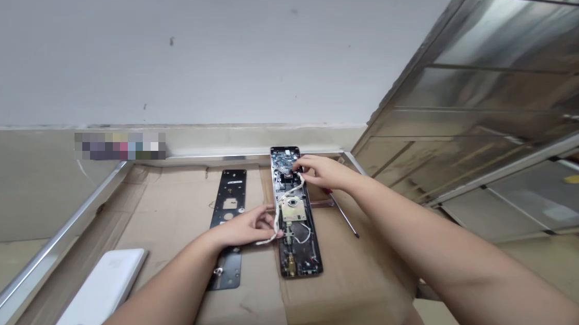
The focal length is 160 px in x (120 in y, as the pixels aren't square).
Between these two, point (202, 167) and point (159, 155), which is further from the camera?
point (202, 167)

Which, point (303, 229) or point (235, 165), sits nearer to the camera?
point (303, 229)

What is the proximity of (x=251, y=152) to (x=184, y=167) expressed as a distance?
225 mm

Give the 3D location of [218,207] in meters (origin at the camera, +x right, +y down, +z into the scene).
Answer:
(-0.184, 0.153, 0.399)

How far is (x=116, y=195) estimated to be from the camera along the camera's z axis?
1.198ft

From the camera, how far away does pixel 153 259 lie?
11.52 inches

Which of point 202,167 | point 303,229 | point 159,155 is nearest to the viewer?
point 303,229

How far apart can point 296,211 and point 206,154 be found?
0.996 ft

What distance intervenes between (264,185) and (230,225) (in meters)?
0.201

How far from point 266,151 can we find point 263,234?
0.277 metres

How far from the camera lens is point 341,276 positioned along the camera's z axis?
1.066 feet

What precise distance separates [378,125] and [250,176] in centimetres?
42.7

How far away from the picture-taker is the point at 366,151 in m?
0.607

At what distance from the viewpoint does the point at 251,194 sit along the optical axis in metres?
0.445

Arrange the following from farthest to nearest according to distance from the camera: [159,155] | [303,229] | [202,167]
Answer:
[202,167] → [159,155] → [303,229]

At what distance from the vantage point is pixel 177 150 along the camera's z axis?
0.414m

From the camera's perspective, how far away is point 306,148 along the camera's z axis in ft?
1.675

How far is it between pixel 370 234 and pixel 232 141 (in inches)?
18.25

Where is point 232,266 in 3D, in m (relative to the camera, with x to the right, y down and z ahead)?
(-0.115, 0.273, 0.308)

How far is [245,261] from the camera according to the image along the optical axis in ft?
1.022

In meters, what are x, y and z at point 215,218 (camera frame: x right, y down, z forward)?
(-0.181, 0.179, 0.377)

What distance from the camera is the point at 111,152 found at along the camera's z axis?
0.365 metres
